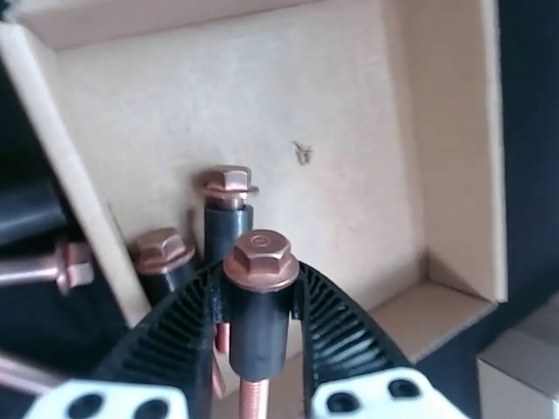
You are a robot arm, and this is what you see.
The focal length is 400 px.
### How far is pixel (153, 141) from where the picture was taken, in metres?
0.161

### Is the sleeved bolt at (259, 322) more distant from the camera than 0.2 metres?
nope

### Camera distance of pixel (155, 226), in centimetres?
16.7

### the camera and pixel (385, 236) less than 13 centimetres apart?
nope

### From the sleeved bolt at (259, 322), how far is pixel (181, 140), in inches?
3.4

